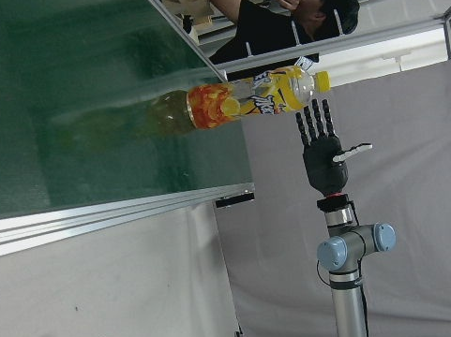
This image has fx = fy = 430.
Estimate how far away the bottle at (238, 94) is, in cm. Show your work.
Real size ≈ 5.5 cm
Opposite edges: (236, 81), (243, 116)
Size in the image = √((243 - 236)² + (116 - 81)²) = 36 px
Distance from the camera = focal length · real size / size in the image = 430 · 5.5 / 36 = 65.7 cm
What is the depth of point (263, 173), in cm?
152.0
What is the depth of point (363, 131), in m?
1.485
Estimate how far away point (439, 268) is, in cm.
152.3
